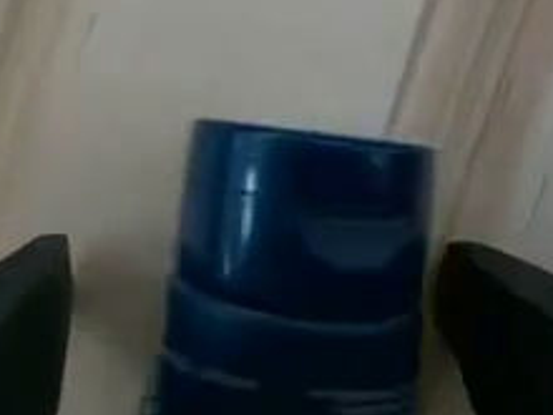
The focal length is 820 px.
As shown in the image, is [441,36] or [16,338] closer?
[16,338]

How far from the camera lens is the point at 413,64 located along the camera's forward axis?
10.3 centimetres

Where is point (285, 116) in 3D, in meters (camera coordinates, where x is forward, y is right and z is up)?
(0.102, 0.001, 0.011)

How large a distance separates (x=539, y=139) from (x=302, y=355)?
1.59 inches

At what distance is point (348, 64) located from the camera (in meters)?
0.102

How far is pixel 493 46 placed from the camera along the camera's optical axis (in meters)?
0.103

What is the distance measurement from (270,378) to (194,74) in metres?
0.038

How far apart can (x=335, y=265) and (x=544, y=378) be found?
0.024 meters

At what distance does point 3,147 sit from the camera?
0.101m

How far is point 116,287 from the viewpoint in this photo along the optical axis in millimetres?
102

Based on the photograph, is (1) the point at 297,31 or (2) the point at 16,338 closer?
(2) the point at 16,338

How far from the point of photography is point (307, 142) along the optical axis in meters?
0.089

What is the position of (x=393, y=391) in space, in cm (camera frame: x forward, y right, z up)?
(9.5, 1.3, -2.0)

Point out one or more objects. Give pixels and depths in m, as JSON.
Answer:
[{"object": "dark blue tube", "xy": [295, 330], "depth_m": 0.090}]

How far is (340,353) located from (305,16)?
1.62 inches

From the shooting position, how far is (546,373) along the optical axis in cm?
8.8

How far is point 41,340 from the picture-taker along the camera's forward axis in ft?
0.294
